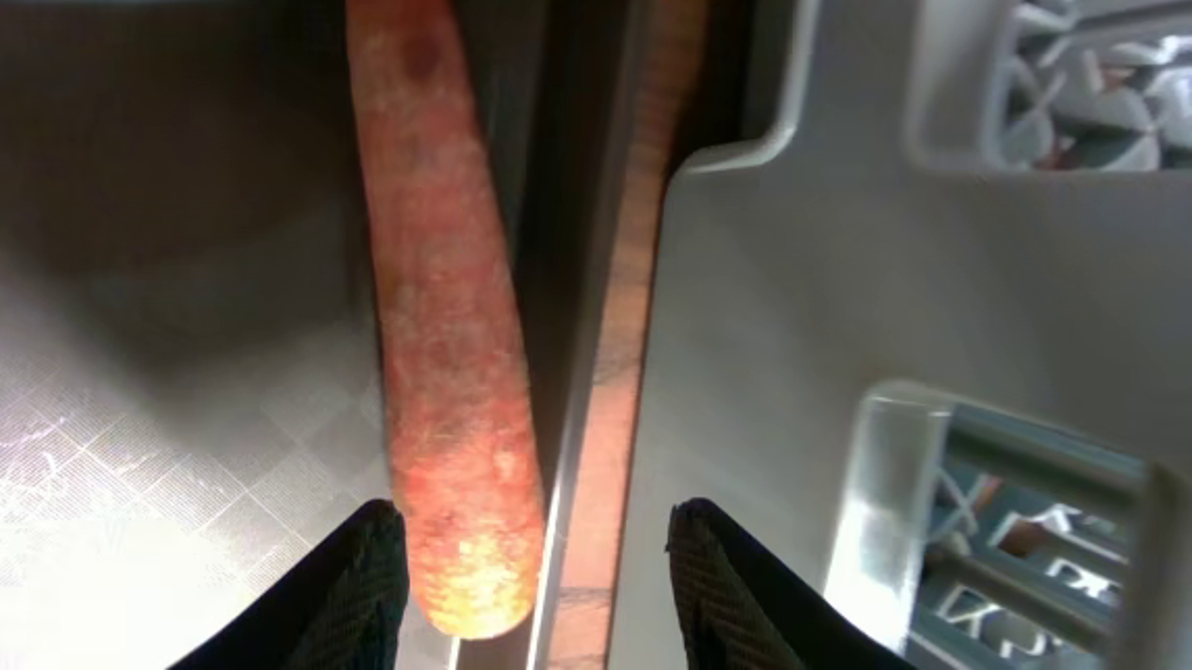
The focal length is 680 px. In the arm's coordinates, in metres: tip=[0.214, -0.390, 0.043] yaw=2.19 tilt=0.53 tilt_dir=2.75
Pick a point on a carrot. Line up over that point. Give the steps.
Carrot: at (448, 317)
Spot straight below the gripper: (467, 472)
Offset right in the picture ≈ -0.002 m
Offset up in the picture ≈ 0.026 m
Picture right, in the arm's axes = (cos(yaw), sin(yaw)) = (cos(2.19), sin(2.19)) = (-0.580, 0.814)
Picture up, in the arm's axes = (-sin(yaw), cos(yaw)) = (-0.814, -0.580)
Move = offset right × picture right + offset up × picture up = -0.002 × (-0.580, 0.814) + 0.026 × (-0.814, -0.580) = (-0.020, -0.017) m
Target = tip + move = (0.214, -0.390) + (-0.020, -0.017) = (0.194, -0.407) m
Length of the move = √((-0.020)² + (-0.017)²) = 0.026 m
Lined up before the move (within 0.02 m)? 0.026 ≥ 0.02, so no
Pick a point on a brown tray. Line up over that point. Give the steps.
Brown tray: at (69, 400)
Spot straight below the gripper: (467, 472)
Offset right in the picture ≈ -0.060 m
Offset up in the picture ≈ 0.013 m
Picture right, in the arm's axes = (cos(yaw), sin(yaw)) = (cos(2.19), sin(2.19)) = (-0.580, 0.814)
Picture up, in the arm's axes = (-sin(yaw), cos(yaw)) = (-0.814, -0.580)
Move = offset right × picture right + offset up × picture up = -0.060 × (-0.580, 0.814) + 0.013 × (-0.814, -0.580) = (0.024, -0.056) m
Target = tip + move = (0.214, -0.390) + (0.024, -0.056) = (0.238, -0.446) m
Length of the move = √(0.024² + (-0.056)²) = 0.061 m
Lined up before the move (within 0.02 m)? 0.061 ≥ 0.02, so no
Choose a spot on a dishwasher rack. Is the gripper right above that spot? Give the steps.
Dishwasher rack: at (839, 234)
Spot straight below the gripper: (467, 472)
Offset right in the picture ≈ 0.061 m
Offset up in the picture ≈ 0.040 m
Picture right, in the arm's axes = (cos(yaw), sin(yaw)) = (cos(2.19), sin(2.19)) = (-0.580, 0.814)
Picture up, in the arm's axes = (-sin(yaw), cos(yaw)) = (-0.814, -0.580)
Move = offset right × picture right + offset up × picture up = 0.061 × (-0.580, 0.814) + 0.040 × (-0.814, -0.580) = (-0.068, 0.026) m
Target = tip + move = (0.214, -0.390) + (-0.068, 0.026) = (0.146, -0.364) m
Length of the move = √((-0.068)² + 0.026²) = 0.073 m
Lined up (within 0.02 m)? 0.073 ≥ 0.02, so no
